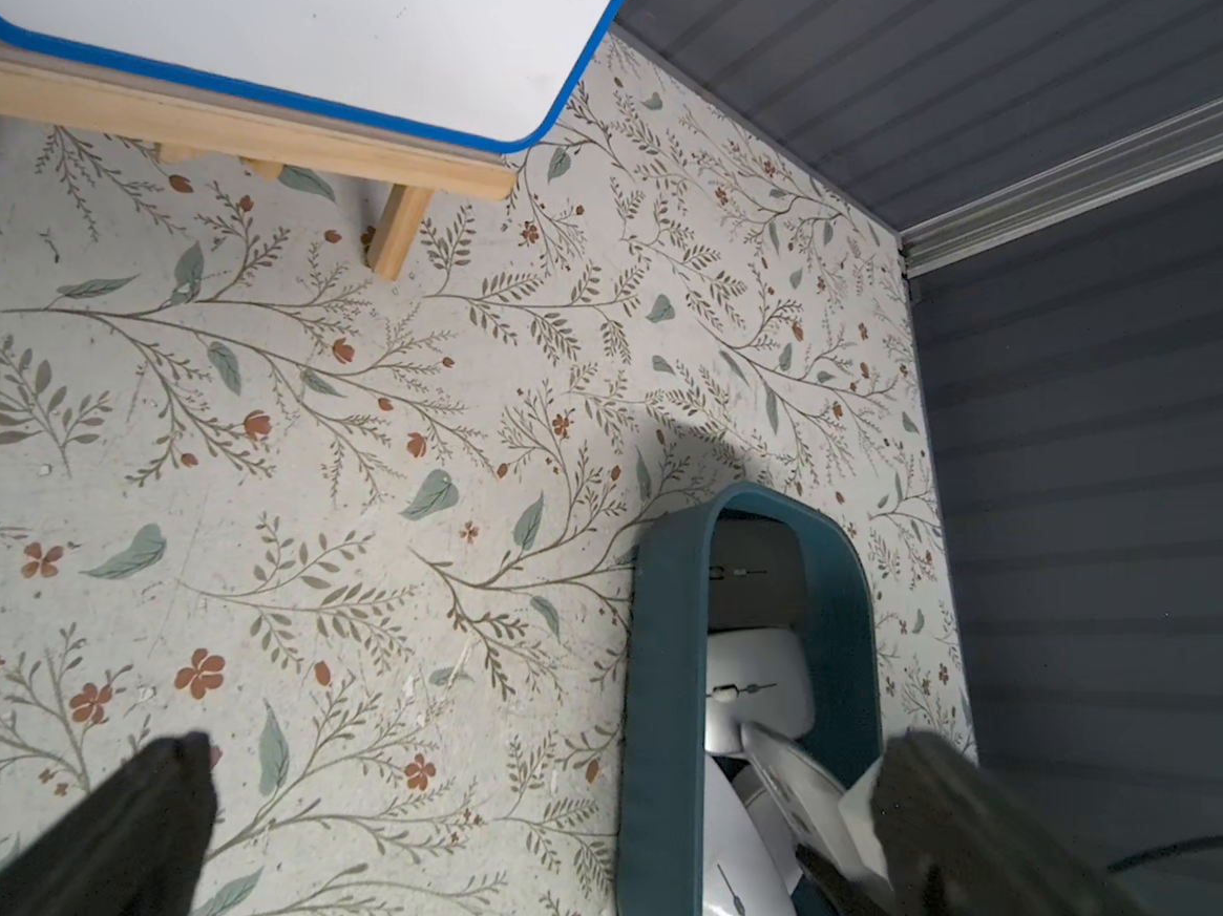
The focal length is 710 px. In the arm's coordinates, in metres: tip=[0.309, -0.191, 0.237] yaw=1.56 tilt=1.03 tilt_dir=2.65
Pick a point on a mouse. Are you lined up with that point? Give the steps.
Mouse: at (749, 910)
Going straight down, the gripper lands at: (163, 713)
Error right in the image ≈ 0.271 m
Error up in the image ≈ -0.088 m
Image right, in the arm's axes = (cos(yaw), sin(yaw)) = (cos(1.56), sin(1.56)) = (0.011, 1.000)
Image up, in the arm's axes = (-sin(yaw), cos(yaw)) = (-1.000, 0.011)
Move = error right × image right + error up × image up = 0.271 × (0.011, 1.000) + (-0.088) × (-1.000, 0.011) = (0.091, 0.270) m
New position = tip + move = (0.309, -0.191) + (0.091, 0.270) = (0.400, 0.079) m
Length of the move = √(0.091² + 0.270²) = 0.285 m
Lined up (within 0.02 m)? 0.285 ≥ 0.02, so no
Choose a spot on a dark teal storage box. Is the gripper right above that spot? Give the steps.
Dark teal storage box: at (657, 883)
Going straight down, the gripper lands at: (163, 713)
Error right in the image ≈ 0.213 m
Error up in the image ≈ -0.071 m
Image right, in the arm's axes = (cos(yaw), sin(yaw)) = (cos(1.56), sin(1.56)) = (0.011, 1.000)
Image up, in the arm's axes = (-sin(yaw), cos(yaw)) = (-1.000, 0.011)
Move = error right × image right + error up × image up = 0.213 × (0.011, 1.000) + (-0.071) × (-1.000, 0.011) = (0.073, 0.212) m
New position = tip + move = (0.309, -0.191) + (0.073, 0.212) = (0.382, 0.021) m
Length of the move = √(0.073² + 0.212²) = 0.224 m
Lined up (within 0.02 m)? 0.224 ≥ 0.02, so no
